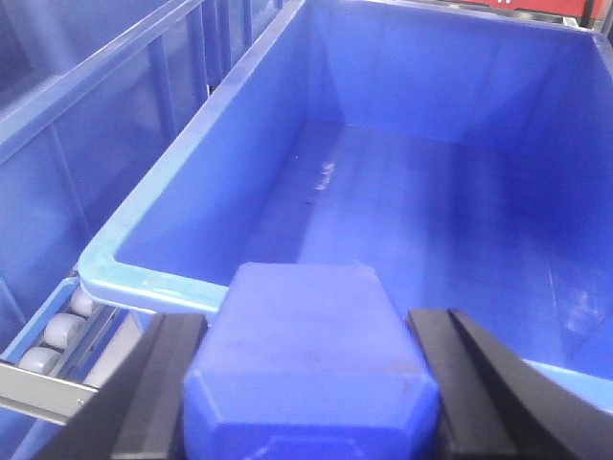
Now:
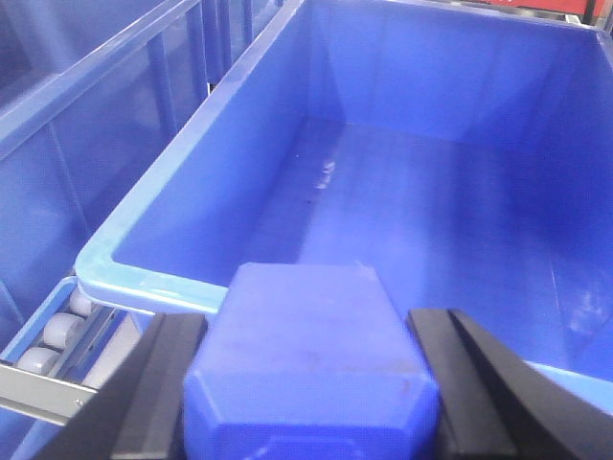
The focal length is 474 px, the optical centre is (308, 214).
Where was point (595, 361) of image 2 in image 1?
[592, 361]
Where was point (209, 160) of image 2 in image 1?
[209, 161]
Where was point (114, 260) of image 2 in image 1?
[116, 259]
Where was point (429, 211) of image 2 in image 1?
[428, 212]
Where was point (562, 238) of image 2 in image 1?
[560, 238]
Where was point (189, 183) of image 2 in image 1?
[189, 184]
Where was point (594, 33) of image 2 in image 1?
[591, 35]
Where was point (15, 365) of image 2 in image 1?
[17, 365]
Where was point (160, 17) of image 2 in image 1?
[160, 20]
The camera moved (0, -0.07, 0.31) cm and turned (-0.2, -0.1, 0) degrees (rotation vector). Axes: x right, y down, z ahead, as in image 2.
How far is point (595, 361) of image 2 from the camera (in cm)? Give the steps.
Match in image 1: (592, 361)
Lens distortion: small
Without the rotation = (592, 361) rotated by (0.2, 0.1, 0) degrees = (593, 359)
Disparity in x = 593 - 595 = -2 px, too small to triangulate
Estimated depth ≈ 37.3 cm
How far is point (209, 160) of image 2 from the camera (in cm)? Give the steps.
Match in image 1: (209, 161)
Lens distortion: small
Without the rotation = (209, 161) rotated by (0.2, 0.1, 0) degrees = (210, 159)
Disparity in x = 210 - 209 = 1 px, too small to triangulate
Estimated depth ≈ 35.9 cm
